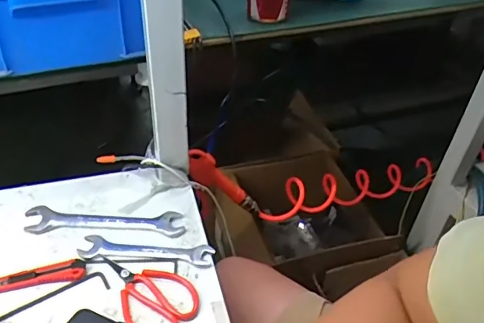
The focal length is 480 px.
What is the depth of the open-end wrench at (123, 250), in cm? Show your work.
Edge pixels: (77, 249), (212, 259)
Real size across the view ~ 16.1 cm
Size in the image = sqrt((212 - 77)**2 + (259 - 249)**2) = 135 px
Distance from the camera = focal length * real size / size in the image = 480 * 16.1 / 135 = 57.2 cm
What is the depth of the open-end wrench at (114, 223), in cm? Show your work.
Edge pixels: (24, 227), (185, 231)
Real size across the view ~ 20.4 cm
Size in the image = sqrt((185 - 24)**2 + (231 - 227)**2) = 161 px
Distance from the camera = focal length * real size / size in the image = 480 * 20.4 / 161 = 60.8 cm
